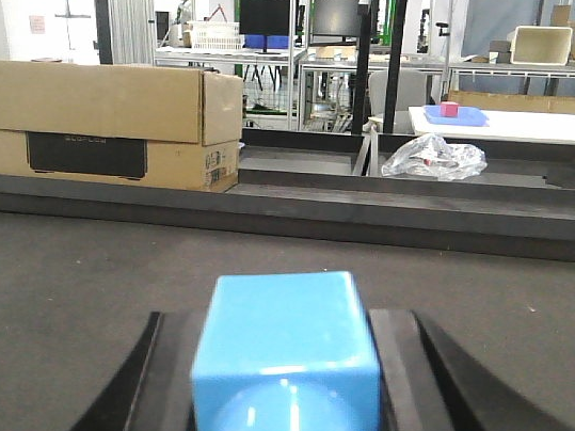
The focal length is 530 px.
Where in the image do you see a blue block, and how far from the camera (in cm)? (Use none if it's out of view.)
(285, 342), 9.1 centimeters

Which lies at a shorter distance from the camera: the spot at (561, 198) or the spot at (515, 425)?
spot at (515, 425)

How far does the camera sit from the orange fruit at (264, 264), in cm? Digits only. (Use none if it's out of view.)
none

